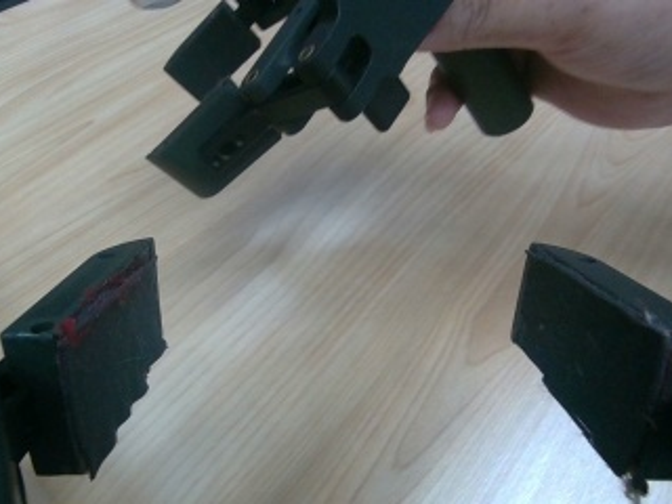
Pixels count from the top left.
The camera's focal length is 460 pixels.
Okay, pixel (236, 322) versus pixel (429, 171): which one's closer to the camera?
Pixel (236, 322)

